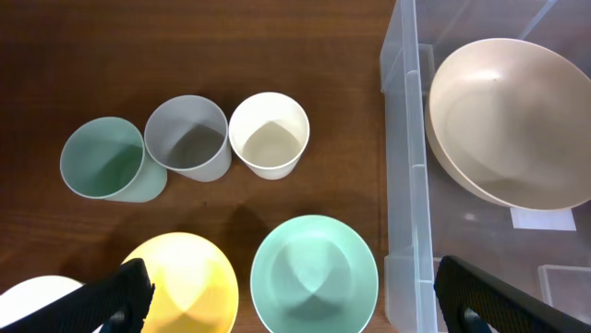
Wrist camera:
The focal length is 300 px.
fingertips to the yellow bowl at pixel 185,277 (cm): 26.7
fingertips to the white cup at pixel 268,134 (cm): 27.5
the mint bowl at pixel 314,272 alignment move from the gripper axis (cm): 2.0 to the right, then 17.3 down
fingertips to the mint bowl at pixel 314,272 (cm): 24.4
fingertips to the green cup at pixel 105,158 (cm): 30.5
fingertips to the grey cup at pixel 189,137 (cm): 28.8
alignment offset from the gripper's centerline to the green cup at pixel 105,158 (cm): 20.4 to the left, then 6.0 down
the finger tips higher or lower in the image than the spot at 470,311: higher
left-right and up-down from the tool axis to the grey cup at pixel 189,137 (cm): 12.3 to the left, then 4.9 down
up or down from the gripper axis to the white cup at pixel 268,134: down
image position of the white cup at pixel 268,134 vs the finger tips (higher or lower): higher
